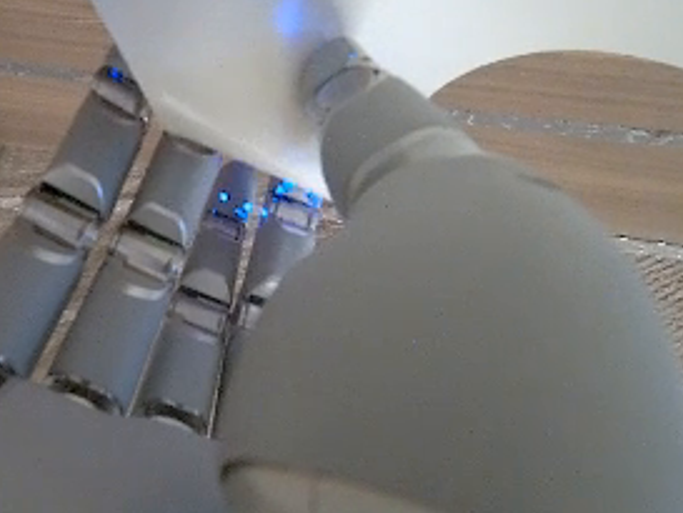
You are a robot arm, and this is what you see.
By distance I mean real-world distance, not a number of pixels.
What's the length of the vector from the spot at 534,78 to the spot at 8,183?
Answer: ~50.2 cm
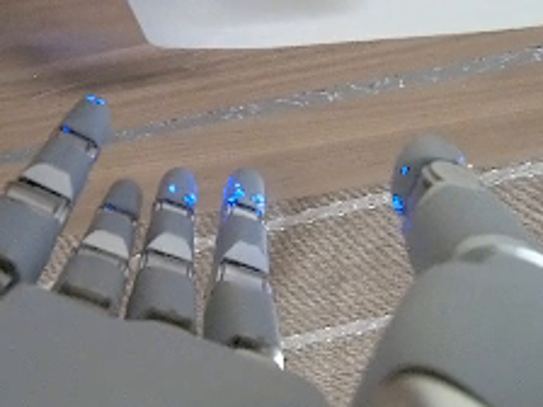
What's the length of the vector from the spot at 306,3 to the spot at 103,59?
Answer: ~8.0 cm
